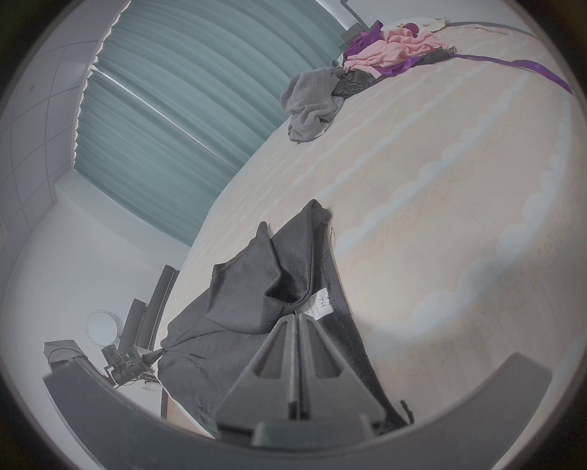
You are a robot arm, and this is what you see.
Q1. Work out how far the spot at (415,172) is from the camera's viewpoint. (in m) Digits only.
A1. 0.102

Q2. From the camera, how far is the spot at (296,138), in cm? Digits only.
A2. 33.6

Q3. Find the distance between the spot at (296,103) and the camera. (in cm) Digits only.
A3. 27.9

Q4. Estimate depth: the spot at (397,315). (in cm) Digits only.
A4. 7.2

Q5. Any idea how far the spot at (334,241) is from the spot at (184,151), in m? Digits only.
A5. 1.911

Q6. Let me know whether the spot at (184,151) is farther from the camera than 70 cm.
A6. Yes

